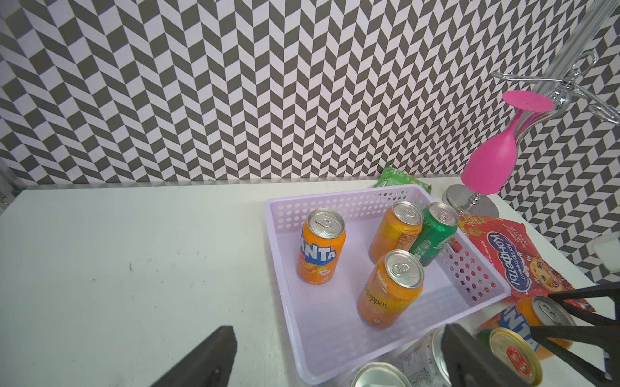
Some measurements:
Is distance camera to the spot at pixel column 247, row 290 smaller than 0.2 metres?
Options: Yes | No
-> No
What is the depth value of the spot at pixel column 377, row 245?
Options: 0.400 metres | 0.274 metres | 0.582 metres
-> 0.400 metres
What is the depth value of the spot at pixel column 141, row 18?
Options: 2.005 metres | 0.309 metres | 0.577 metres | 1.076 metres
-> 0.309 metres
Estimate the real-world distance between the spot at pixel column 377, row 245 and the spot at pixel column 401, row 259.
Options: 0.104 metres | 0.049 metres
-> 0.104 metres
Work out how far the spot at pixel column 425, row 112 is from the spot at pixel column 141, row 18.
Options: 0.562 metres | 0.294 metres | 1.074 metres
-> 0.562 metres
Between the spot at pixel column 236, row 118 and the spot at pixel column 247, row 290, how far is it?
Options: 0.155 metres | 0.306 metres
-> 0.306 metres
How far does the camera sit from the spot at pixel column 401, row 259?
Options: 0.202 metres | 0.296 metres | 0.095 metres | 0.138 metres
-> 0.296 metres
